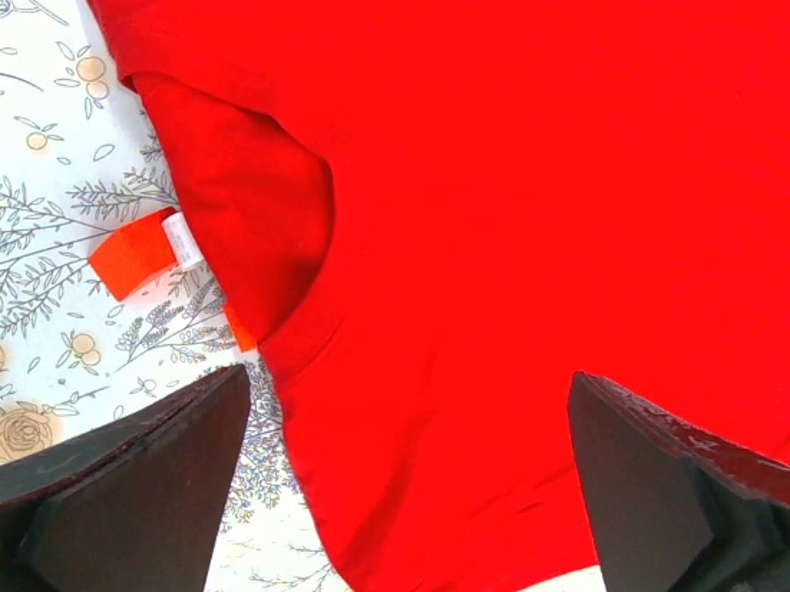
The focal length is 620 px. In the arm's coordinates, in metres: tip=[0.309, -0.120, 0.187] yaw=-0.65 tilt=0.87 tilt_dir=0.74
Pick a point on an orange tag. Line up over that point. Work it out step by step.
Orange tag: pixel (131, 258)
Going straight down, the gripper lands at: (345, 342)
Error right in the image ≈ -0.097 m
Error up in the image ≈ 0.039 m
Image right, in the arm's axes = (cos(yaw), sin(yaw)) = (cos(-0.65), sin(-0.65)) = (0.796, -0.605)
Image up, in the arm's axes = (-sin(yaw), cos(yaw)) = (0.605, 0.796)
Move = error right × image right + error up × image up = -0.097 × (0.796, -0.605) + 0.039 × (0.605, 0.796) = (-0.054, 0.090) m
Goal = tip + move = (0.309, -0.120) + (-0.054, 0.090) = (0.255, -0.030) m
Distance to move = √((-0.054)² + 0.090²) = 0.105 m
Lined up already (within 0.02 m)? 0.105 ≥ 0.02, so no
